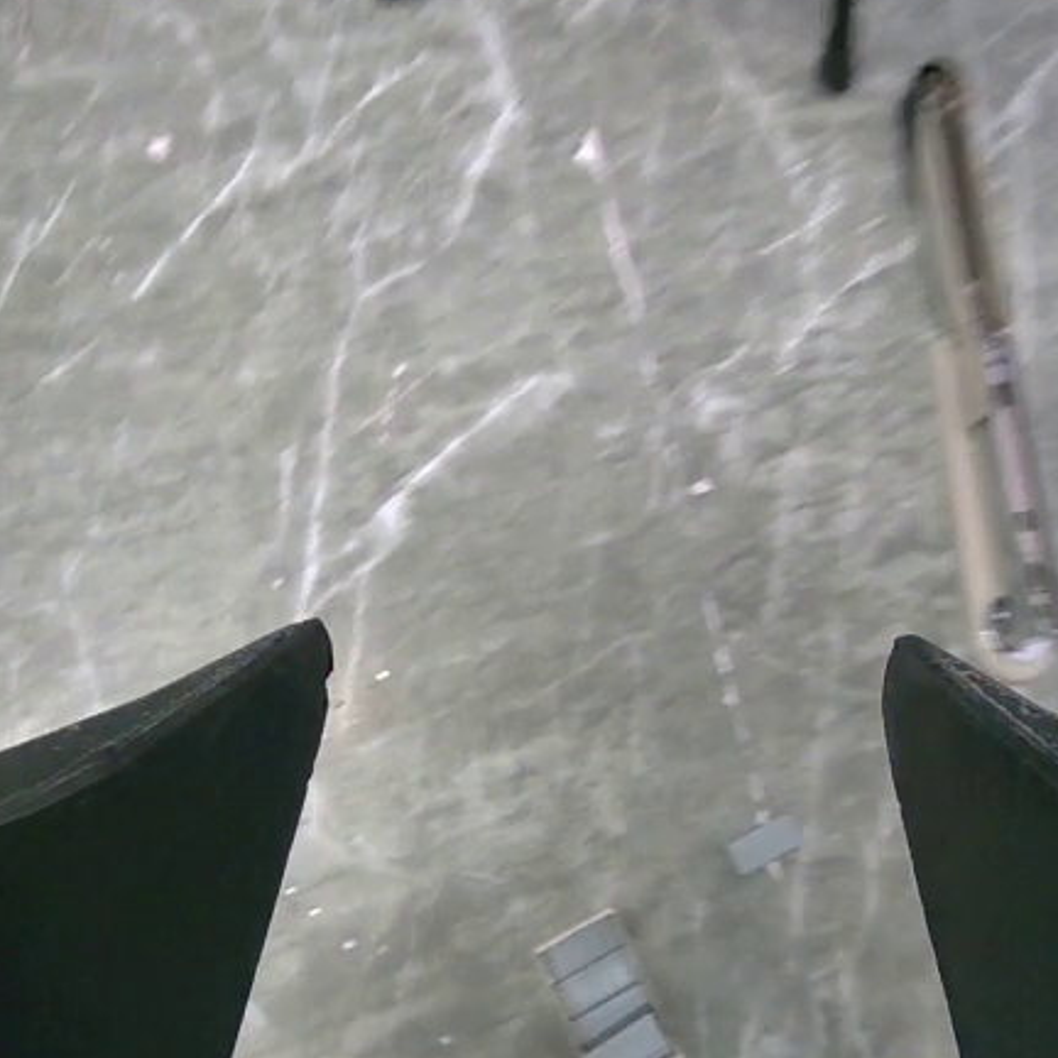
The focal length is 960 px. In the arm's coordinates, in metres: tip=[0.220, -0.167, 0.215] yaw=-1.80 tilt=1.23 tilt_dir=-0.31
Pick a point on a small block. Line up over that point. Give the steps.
Small block: at (775, 838)
Where the gripper would land: (495, 772)
Gap right in the picture ~ 0.101 m
Gap up in the picture ~ -0.021 m
Picture right, in the arm's axes = (cos(yaw), sin(yaw)) = (cos(-1.80), sin(-1.80)) = (-0.227, -0.974)
Picture up, in the arm's axes = (-sin(yaw), cos(yaw)) = (0.974, -0.227)
Move = gap right * picture right + gap up * picture up = 0.101 * (-0.227, -0.974) + (-0.021) * (0.974, -0.227) = (-0.043, -0.094) m
Goal = tip + move = (0.220, -0.167) + (-0.043, -0.094) = (0.177, -0.261) m
Distance to move = sqrt((-0.043)**2 + (-0.094)**2) = 0.103 m
Lined up before moving (within 0.02 m)? 0.103 >= 0.02, so no
